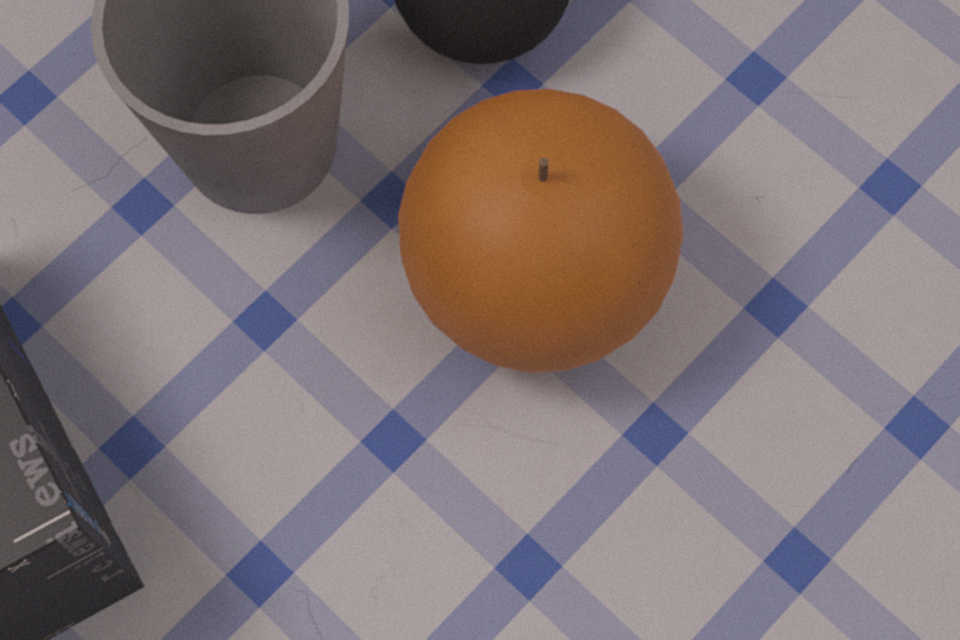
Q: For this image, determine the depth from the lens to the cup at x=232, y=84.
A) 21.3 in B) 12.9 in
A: A
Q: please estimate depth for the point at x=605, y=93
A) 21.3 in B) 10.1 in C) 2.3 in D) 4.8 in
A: A
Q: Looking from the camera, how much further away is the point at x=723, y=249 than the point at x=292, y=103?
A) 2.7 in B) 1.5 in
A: A
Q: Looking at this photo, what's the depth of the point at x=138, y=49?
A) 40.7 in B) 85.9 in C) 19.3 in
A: C
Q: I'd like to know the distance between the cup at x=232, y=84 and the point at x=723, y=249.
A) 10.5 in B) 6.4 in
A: B
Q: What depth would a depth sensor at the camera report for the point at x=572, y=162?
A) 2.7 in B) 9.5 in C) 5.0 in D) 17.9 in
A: D
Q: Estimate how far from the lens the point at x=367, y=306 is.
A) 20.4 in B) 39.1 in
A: A
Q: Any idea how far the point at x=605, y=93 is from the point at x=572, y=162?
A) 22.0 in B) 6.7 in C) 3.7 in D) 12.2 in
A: C
